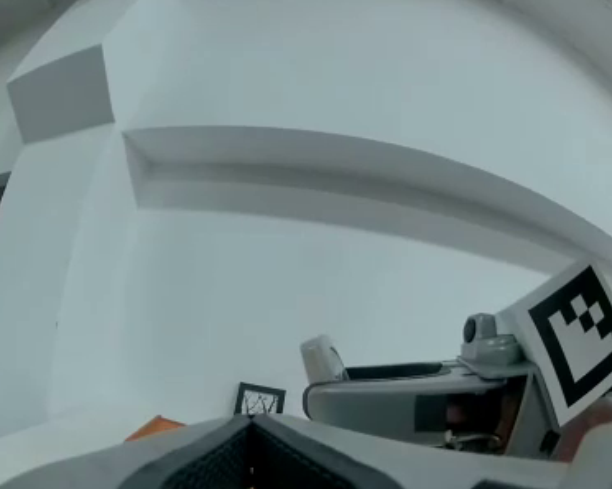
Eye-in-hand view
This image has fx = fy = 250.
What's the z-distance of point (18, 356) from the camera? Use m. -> 0.281
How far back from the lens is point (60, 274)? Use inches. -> 14.1
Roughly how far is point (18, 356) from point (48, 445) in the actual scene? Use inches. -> 9.7
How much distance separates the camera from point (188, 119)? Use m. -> 0.533
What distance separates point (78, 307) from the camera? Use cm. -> 38.5
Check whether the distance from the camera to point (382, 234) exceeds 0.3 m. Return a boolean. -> true
